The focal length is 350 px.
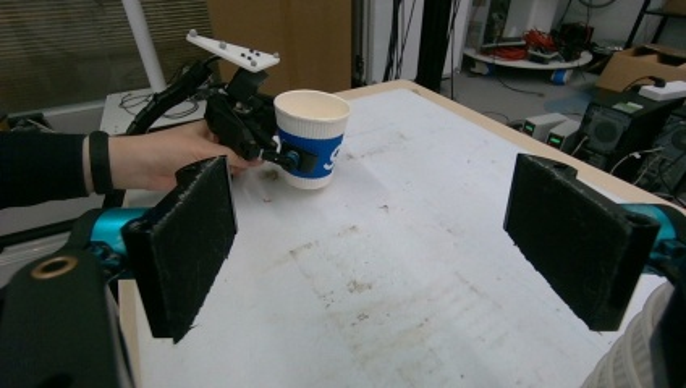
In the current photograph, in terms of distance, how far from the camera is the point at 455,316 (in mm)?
284

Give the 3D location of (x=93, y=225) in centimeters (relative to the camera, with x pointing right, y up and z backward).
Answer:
(-5.6, -0.7, -7.8)

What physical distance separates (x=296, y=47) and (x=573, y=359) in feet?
6.395

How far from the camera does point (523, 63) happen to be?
107.40 inches

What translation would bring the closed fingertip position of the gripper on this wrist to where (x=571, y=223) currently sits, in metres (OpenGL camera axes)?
(0.042, 0.000, 0.035)

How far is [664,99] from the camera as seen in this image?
4.635 ft

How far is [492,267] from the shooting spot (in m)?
0.324

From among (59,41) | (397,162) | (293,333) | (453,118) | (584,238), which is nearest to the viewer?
(584,238)

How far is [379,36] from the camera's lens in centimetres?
201.4

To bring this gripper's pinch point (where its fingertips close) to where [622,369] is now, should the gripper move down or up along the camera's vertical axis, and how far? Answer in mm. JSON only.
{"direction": "down", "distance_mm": 54}

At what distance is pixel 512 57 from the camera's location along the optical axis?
286.1 cm

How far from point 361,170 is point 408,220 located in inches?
4.39

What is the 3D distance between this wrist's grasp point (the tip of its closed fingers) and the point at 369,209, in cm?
28.6

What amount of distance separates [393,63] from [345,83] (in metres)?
0.828

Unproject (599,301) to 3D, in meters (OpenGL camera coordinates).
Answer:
(0.051, -0.022, -0.070)

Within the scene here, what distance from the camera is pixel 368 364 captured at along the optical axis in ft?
0.830

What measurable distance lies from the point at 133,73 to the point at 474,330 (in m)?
2.480

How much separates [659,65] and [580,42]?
0.956 meters

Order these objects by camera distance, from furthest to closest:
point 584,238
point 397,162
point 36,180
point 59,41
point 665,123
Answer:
point 59,41 > point 665,123 > point 397,162 > point 36,180 > point 584,238

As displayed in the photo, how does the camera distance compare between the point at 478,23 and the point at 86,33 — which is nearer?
the point at 86,33

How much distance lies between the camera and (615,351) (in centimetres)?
13.1

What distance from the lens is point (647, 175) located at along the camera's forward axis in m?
1.444

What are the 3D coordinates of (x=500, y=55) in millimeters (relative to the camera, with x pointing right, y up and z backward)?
(1309, 1145, -2905)

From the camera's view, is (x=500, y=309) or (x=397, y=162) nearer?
(x=500, y=309)

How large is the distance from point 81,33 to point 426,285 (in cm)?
244.1

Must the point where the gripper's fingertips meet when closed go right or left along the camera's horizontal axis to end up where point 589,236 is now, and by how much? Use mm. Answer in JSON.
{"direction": "right", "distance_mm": 42}

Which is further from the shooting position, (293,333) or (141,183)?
(141,183)
